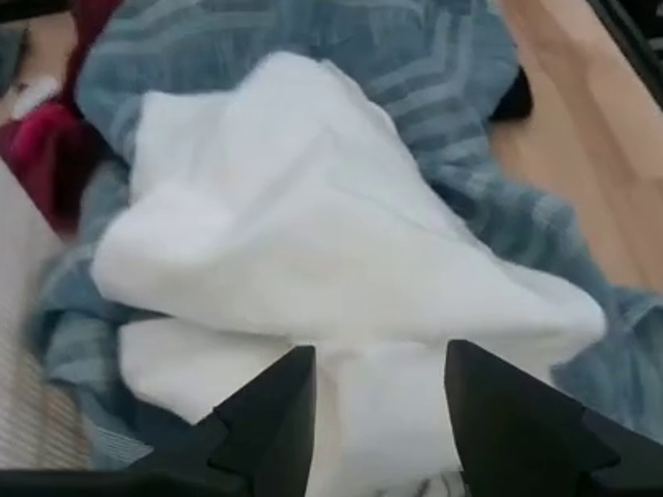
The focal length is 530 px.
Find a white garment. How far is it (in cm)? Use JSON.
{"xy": [287, 240], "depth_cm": 16.4}
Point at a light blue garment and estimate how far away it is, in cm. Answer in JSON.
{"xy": [409, 33], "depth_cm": 28.6}
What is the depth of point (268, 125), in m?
0.203
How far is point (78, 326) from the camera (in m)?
0.189
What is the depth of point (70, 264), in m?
0.205
